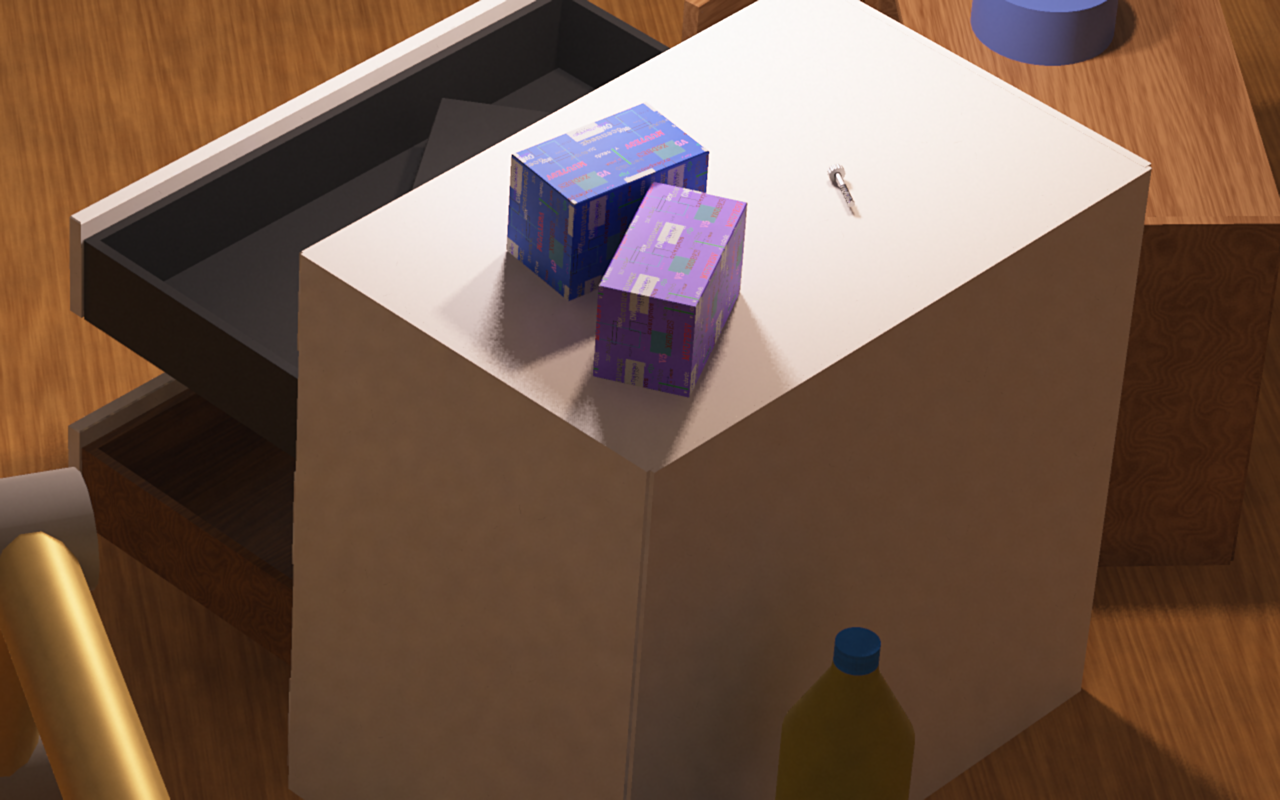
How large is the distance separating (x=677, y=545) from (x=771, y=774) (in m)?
0.289

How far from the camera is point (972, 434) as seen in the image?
381.1 centimetres

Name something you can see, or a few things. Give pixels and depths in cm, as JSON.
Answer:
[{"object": "box", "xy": [593, 192], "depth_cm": 363.1}]

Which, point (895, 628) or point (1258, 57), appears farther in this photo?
point (1258, 57)

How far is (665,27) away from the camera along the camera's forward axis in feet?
15.638

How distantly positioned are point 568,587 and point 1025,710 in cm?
53.9

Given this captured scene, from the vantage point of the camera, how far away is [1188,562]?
4229 mm

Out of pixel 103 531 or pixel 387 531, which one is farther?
pixel 103 531

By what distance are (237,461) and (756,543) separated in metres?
0.575

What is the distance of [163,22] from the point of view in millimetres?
4730

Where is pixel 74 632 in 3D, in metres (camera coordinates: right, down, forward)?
(-0.351, 0.144, 3.504)

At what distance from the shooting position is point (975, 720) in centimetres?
400.7

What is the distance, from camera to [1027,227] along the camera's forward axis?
376.2 cm

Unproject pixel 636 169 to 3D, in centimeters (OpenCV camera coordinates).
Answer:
(-0.2, -14.9, 365.4)

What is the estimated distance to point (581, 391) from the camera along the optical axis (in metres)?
3.592

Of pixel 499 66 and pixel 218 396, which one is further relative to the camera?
pixel 499 66

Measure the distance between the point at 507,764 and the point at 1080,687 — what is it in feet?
1.736

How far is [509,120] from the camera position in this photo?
4065 millimetres
